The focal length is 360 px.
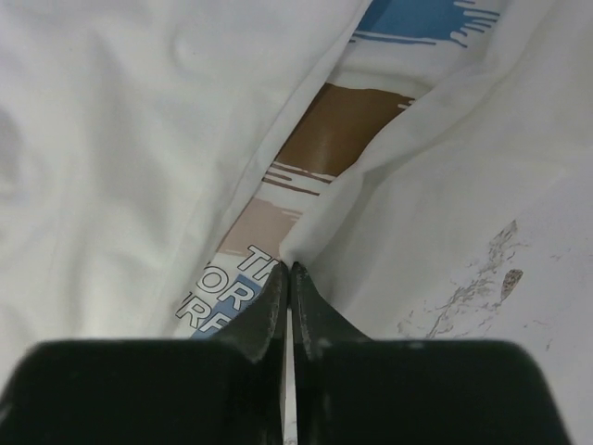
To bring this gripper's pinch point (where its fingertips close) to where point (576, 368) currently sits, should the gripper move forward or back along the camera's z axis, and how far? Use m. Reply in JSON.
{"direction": "forward", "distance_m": 0.022}

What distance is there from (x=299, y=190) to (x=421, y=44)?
0.065 meters

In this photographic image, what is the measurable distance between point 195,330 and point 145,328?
23 mm

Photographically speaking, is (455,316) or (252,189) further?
(455,316)

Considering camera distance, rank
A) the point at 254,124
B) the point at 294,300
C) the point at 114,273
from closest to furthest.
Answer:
the point at 294,300 → the point at 254,124 → the point at 114,273

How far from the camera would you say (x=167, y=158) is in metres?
0.137

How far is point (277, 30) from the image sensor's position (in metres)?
0.122

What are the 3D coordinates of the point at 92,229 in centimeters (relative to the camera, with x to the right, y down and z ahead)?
(-8.3, 0.3, 14.8)

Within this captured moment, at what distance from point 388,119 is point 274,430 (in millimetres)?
105

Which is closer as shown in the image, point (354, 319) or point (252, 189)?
point (252, 189)

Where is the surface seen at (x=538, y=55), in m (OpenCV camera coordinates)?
(0.085, -0.059, 0.125)

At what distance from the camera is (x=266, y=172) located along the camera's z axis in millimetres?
137

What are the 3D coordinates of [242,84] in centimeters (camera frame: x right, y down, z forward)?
(-1.8, -4.8, 12.6)

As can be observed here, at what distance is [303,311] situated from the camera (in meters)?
0.094

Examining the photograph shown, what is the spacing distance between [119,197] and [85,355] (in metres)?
0.123

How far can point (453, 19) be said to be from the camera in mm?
118

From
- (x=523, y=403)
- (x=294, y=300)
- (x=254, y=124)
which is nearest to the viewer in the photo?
(x=523, y=403)

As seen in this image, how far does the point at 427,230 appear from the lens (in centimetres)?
14.7

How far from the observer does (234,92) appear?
0.417 feet

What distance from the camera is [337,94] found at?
0.127m

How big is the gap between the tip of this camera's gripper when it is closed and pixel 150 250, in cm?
5.9

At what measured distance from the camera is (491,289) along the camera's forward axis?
0.516 ft

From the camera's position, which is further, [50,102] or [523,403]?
[50,102]

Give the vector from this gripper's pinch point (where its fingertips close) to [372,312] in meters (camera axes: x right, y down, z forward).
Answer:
(0.037, 0.019, 0.011)

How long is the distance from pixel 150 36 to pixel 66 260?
0.319 ft

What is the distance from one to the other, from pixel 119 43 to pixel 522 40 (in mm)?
138

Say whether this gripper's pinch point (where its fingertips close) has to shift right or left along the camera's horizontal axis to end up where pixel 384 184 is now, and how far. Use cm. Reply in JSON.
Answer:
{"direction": "right", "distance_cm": 3.7}
